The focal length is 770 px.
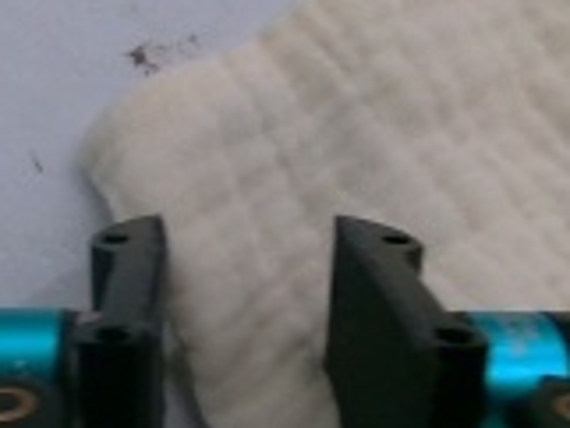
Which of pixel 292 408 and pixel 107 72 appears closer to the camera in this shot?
pixel 292 408

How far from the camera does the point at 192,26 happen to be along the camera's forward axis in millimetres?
138

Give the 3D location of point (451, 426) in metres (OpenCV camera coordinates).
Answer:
(0.015, 0.019, 0.072)

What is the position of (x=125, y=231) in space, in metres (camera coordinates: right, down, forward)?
(-0.019, 0.002, 0.091)

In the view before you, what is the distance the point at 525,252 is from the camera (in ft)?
0.353

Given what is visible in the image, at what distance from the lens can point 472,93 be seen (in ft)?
0.408

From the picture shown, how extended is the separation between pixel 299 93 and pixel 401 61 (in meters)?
0.018

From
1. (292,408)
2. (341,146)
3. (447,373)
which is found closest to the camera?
(447,373)

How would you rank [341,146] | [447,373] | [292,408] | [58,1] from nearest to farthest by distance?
1. [447,373]
2. [292,408]
3. [341,146]
4. [58,1]

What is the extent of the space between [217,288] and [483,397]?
36 mm

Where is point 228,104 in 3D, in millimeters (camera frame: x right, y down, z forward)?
(-9, -16, 114)

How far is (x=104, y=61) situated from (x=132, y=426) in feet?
0.260

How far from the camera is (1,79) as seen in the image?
127mm

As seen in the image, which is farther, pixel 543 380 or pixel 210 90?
pixel 210 90

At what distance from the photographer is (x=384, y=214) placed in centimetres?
10.8

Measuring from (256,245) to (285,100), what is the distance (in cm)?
2.7

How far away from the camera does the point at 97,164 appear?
0.392ft

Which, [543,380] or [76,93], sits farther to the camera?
[76,93]

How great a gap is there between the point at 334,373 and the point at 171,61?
0.218 feet

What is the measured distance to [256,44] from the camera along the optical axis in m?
0.133

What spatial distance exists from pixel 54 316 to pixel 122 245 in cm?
1.2

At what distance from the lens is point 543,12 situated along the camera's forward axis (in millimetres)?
139

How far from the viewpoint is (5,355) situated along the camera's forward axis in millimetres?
74
